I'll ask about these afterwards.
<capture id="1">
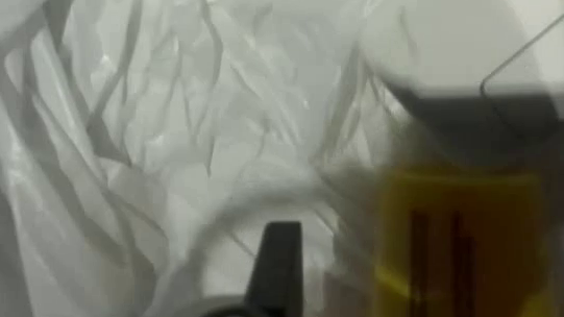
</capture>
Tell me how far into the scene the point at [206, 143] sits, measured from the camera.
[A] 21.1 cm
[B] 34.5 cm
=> A
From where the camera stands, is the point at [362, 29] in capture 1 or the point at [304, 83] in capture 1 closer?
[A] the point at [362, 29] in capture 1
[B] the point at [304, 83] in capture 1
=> A
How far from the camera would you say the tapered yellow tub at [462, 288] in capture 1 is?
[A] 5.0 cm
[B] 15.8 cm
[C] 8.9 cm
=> B
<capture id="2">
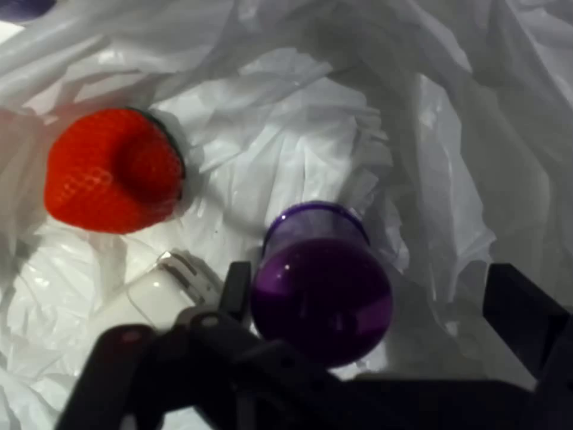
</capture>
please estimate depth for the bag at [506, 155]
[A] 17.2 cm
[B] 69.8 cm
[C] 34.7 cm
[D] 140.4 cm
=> A
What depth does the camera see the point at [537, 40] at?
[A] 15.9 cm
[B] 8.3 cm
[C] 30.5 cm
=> A
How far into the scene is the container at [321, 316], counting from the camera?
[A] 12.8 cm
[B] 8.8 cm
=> A
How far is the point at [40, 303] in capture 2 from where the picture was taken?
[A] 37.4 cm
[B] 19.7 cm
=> B
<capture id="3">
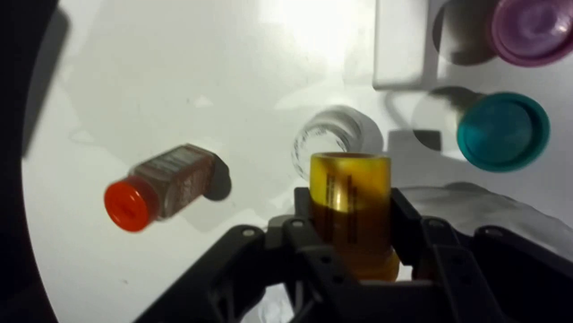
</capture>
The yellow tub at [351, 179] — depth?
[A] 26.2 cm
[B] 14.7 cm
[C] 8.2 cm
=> B
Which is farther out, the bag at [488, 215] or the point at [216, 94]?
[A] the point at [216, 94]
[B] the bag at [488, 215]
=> A
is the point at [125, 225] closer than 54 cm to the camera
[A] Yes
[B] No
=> A
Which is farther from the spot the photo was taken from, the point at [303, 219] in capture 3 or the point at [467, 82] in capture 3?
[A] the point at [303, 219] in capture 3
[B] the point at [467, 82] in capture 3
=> B
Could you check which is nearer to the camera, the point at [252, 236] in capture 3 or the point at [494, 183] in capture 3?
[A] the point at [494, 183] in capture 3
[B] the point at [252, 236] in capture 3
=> B
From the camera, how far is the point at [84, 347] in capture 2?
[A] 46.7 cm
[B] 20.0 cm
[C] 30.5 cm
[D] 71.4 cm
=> B
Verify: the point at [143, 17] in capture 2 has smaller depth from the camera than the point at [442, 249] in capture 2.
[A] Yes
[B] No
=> A
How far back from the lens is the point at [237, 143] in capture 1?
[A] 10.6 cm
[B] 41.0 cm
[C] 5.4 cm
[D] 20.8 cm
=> D
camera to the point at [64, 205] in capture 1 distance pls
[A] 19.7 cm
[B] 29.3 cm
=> A
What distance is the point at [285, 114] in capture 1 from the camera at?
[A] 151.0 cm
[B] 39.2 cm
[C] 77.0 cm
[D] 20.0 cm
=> D
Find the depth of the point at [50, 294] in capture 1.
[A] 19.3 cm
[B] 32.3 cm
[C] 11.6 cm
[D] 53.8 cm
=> A
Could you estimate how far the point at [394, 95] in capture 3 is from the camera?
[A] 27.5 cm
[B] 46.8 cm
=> A
